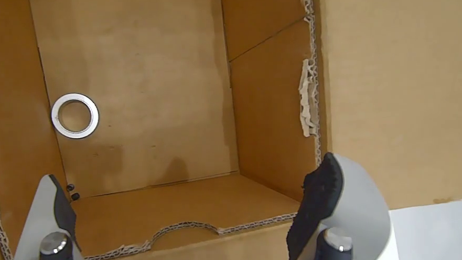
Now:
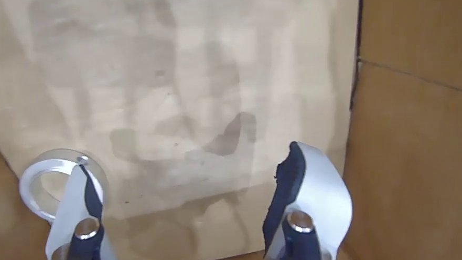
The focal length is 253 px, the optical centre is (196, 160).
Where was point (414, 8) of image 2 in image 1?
[237, 31]
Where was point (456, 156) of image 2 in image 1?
[257, 74]
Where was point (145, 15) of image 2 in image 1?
[134, 30]
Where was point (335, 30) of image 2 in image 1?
[216, 47]
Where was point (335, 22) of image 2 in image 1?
[215, 44]
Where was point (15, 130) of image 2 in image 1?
[58, 72]
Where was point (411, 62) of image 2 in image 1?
[241, 51]
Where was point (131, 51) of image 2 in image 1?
[126, 43]
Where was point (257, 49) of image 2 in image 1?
[182, 51]
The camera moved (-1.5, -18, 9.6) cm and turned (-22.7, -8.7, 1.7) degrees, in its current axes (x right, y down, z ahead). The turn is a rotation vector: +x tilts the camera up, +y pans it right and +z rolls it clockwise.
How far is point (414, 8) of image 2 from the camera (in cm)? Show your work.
Same point in image 1: (237, 31)
Lens distortion: too large to triangulate
Depth by eye ≈ 9.7 cm
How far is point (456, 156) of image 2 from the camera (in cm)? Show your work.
Same point in image 1: (257, 74)
Lens distortion: too large to triangulate
Depth by eye ≈ 9.5 cm
